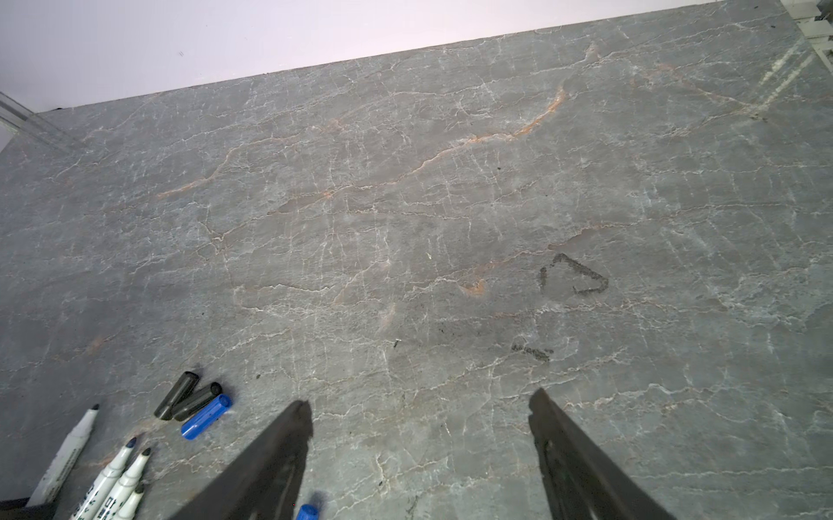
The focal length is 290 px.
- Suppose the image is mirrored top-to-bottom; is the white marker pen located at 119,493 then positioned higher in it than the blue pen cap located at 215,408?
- yes
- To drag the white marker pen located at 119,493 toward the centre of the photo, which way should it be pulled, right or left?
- right
